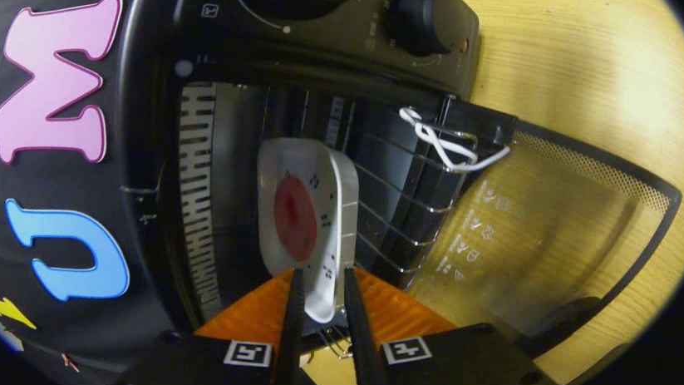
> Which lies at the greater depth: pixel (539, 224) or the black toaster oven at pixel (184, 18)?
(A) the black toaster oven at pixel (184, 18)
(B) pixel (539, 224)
B
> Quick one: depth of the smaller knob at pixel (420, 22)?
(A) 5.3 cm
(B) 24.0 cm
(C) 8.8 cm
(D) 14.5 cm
C
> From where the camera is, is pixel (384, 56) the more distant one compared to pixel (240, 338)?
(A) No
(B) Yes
B
